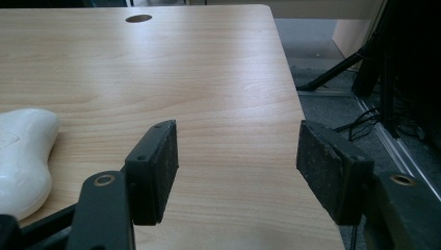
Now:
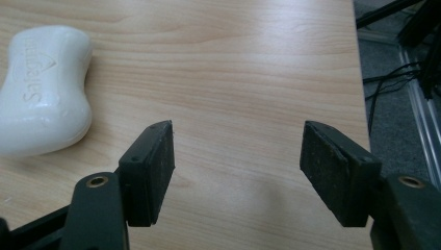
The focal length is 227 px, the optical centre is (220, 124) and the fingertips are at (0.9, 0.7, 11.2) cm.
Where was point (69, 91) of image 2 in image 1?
[29, 162]
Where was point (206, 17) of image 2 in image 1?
[166, 88]
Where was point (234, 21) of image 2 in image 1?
[190, 88]
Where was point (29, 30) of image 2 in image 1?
[0, 115]
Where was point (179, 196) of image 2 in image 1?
out of view
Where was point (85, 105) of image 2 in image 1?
[45, 174]
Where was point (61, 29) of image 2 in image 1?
[30, 111]
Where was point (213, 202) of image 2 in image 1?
out of view
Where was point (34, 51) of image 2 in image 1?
[1, 131]
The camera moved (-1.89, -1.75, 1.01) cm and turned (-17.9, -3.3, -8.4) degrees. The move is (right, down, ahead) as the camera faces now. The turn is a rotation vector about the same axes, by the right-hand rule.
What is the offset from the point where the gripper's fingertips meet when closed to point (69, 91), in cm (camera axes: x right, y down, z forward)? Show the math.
Same point in image 1: (29, 162)
Lens distortion: small
Corrected for the turn = (29, 162) rotated by (17.9, 3.3, 8.4) degrees = (49, 64)
Parallax in y = 64 - 91 = -27 px
Pixels from centre = 64 - 124 = -60 px
Depth = (focal length * move down - pixels from centre * move ahead) / parallax = (227 * (-1.75) - (-60) * 1.01) / (-27) = (-397.25 - (-60.6)) / (-27) = -336.65 / (-27) = 12.5 cm
Right of the camera = (x - centre x) * depth / focal length = (69 - 220) * 12.5 / 227 = -8.3 cm
Down from the camera = (y - centre y) * depth / focal length = (91 - 124) * 12.5 / 227 = -1.8 cm
From the fingertips = (right, down, depth) - fingertips = (-8.3, -1.8, 12.5) - (0.9, 0.7, 11.2) = (-9.2, -2.5, 1.3) cm
Between the fingers? no
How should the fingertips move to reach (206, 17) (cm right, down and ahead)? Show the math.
Same point in image 1: (166, 88)
Lens distortion: small
Corrected for the turn = (166, 88) rotated by (17.9, 3.3, 8.4) degrees = (186, 2)
Parallax in x = 186 - 206 = -20 px
Pixels from centre = 186 - 220 = -34 px
Depth = (focal length * move right - pixels from centre * move ahead) / parallax = (227 * (-1.89) - (-34) * 1.01) / (-20) = (-429.03 - (-34.34)) / (-20) = -394.69 / (-20) = 19.7 cm
Right of the camera = (x - centre x) * depth / focal length = (206 - 220) * 19.7 / 227 = -1.2 cm
Down from the camera = (y - centre y) * depth / focal length = (17 - 124) * 19.7 / 227 = -9.3 cm
From the fingertips = (right, down, depth) - fingertips = (-1.2, -9.3, 19.7) - (0.9, 0.7, 11.2) = (-2.1, -10.0, 8.5) cm
Between the fingers? no
